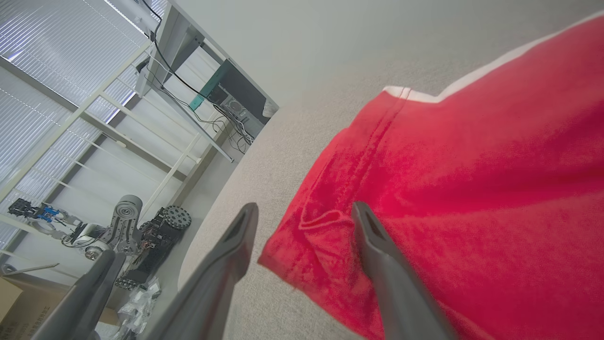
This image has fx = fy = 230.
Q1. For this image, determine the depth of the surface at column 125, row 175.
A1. That's 73 inches.

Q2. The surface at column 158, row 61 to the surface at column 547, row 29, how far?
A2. Estimated: 51 inches.

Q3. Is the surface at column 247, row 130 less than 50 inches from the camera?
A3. no

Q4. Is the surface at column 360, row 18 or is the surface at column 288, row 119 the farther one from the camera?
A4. I'd go with the surface at column 360, row 18.

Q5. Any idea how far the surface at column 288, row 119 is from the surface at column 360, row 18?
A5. That's roughly 14 inches.

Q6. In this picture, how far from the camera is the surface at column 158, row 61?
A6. 41 inches.

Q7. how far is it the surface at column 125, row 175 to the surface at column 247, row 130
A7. The distance is about 45 inches.

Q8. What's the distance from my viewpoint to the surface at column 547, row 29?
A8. About 6 inches.

